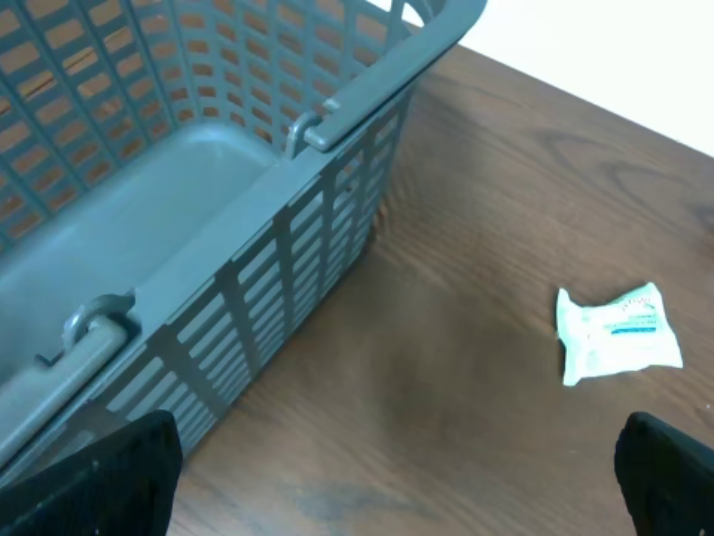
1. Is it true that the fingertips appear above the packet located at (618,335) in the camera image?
No.
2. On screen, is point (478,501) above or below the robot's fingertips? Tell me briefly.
Point (478,501) appears below the robot's fingertips in the image.
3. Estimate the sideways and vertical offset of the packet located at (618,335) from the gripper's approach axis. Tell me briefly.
Shift 20.0 centimeters to the right and 17.2 centimeters down.
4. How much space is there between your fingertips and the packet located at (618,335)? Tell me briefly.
Something like 39.4 centimeters.
